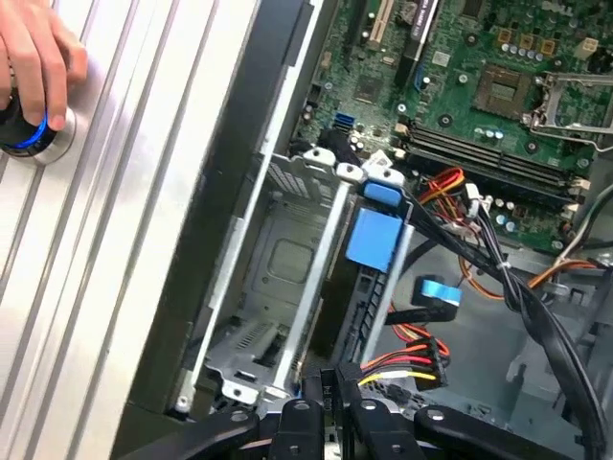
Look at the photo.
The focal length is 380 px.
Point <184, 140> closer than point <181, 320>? nope
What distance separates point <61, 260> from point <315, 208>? about 9.8in
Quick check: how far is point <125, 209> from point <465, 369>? about 13.5in
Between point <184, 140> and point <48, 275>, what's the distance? about 7.3in
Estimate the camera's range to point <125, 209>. about 14.2in
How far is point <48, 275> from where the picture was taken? about 14.3in
